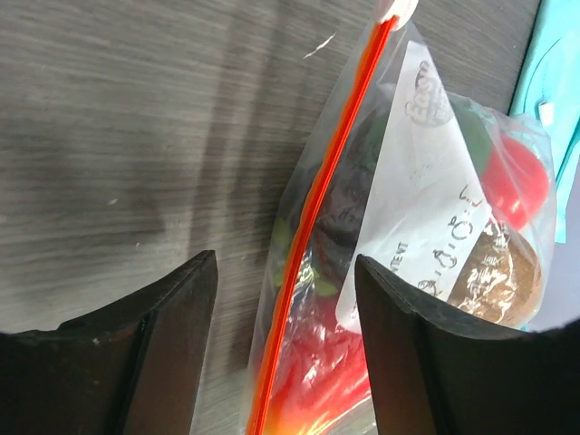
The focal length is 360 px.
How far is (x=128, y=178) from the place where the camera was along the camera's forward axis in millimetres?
143

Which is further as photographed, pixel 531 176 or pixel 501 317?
pixel 531 176

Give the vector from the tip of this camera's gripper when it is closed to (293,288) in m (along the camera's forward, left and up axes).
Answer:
(0.008, -0.004, -0.014)

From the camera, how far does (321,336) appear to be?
7.16 inches

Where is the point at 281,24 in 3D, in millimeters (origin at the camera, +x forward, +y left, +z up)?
(167, 4, 92)

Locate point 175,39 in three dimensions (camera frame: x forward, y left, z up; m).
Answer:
(0.139, 0.045, 0.071)

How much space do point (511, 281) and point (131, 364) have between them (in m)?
0.19

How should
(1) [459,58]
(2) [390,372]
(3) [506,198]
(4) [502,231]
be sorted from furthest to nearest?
1. (1) [459,58]
2. (3) [506,198]
3. (4) [502,231]
4. (2) [390,372]

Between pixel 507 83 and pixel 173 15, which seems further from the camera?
pixel 507 83

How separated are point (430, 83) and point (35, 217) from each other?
0.16m

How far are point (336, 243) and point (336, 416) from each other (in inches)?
3.98

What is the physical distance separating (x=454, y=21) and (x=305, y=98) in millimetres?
153

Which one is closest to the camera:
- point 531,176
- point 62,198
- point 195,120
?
point 62,198

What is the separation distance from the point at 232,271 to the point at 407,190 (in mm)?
100

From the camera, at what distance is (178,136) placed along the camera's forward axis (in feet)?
0.50

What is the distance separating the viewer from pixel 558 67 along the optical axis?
406 mm

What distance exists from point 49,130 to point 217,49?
2.88 inches

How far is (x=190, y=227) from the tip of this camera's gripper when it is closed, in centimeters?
5.0

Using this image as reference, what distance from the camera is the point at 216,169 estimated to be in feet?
0.55

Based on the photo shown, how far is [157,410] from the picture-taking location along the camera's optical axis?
84mm

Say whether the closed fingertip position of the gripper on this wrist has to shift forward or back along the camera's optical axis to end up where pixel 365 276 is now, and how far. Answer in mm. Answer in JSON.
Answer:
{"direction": "back", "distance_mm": 21}

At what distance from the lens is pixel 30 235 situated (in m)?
0.13

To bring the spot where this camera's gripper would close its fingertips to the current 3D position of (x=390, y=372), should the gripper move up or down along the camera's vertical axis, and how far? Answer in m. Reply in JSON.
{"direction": "down", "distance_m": 0.026}

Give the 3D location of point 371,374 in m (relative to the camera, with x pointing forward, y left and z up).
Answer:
(0.120, -0.027, -0.053)

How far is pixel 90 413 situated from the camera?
6.1 cm

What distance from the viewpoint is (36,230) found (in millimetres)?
128

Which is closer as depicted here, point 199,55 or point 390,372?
point 390,372
